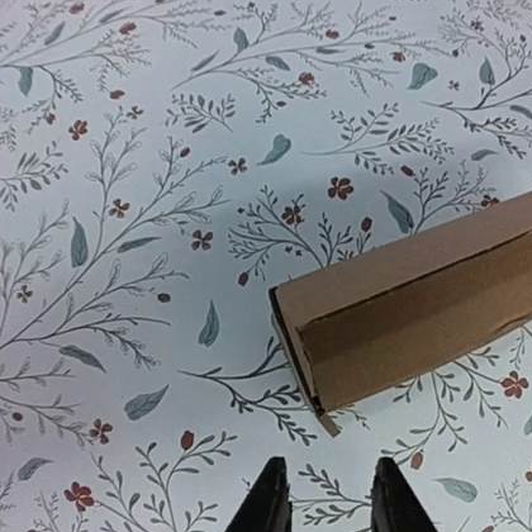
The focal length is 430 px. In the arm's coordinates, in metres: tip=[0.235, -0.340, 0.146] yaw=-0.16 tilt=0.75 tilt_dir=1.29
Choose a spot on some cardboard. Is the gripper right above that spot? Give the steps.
Cardboard: at (369, 322)
Going straight down, the gripper lands at: (303, 426)
Error right in the image ≈ 0.020 m
Error up in the image ≈ 0.047 m
Image right, in the arm's axes = (cos(yaw), sin(yaw)) = (cos(-0.16), sin(-0.16)) = (0.987, -0.159)
Image up, in the arm's axes = (-sin(yaw), cos(yaw)) = (0.159, 0.987)
Move = error right × image right + error up × image up = 0.020 × (0.987, -0.159) + 0.047 × (0.159, 0.987) = (0.027, 0.043) m
Target = tip + move = (0.235, -0.340) + (0.027, 0.043) = (0.262, -0.297) m
Distance to move = √(0.027² + 0.043²) = 0.051 m
Lined up (within 0.02 m)? 0.051 ≥ 0.02, so no
